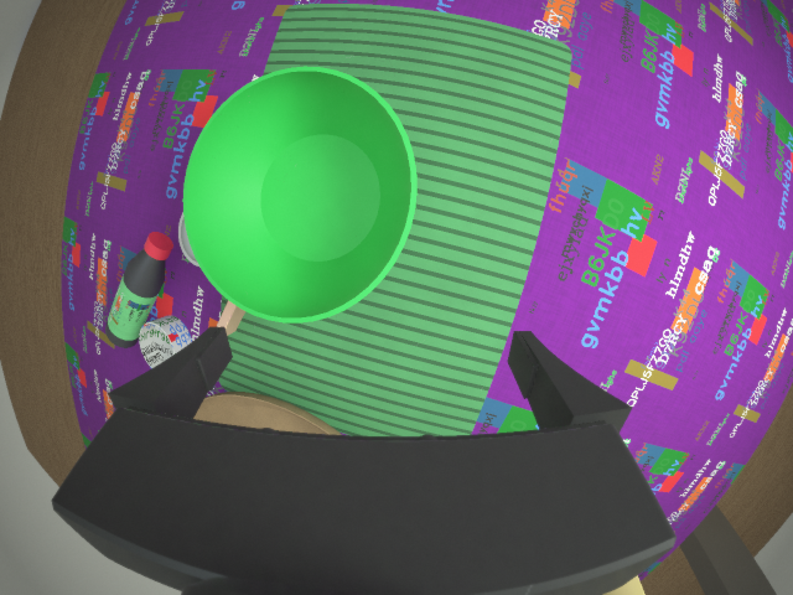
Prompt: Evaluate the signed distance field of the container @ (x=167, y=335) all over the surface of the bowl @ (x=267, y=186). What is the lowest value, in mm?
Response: 128

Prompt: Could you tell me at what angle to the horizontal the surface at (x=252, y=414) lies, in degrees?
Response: 0

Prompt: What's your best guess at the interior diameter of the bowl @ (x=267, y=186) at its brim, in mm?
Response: 171

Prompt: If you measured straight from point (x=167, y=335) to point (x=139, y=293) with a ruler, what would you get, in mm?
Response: 54

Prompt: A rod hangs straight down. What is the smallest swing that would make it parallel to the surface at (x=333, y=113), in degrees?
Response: 33

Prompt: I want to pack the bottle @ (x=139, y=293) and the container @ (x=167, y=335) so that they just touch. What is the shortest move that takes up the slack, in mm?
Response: 8

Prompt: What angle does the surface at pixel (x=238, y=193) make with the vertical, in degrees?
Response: 34

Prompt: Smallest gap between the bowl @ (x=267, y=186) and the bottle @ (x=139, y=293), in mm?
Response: 84

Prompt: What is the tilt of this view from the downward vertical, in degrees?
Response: 15

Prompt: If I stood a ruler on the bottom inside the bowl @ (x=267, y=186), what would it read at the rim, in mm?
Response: 65

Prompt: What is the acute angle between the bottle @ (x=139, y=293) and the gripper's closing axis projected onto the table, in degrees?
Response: 47

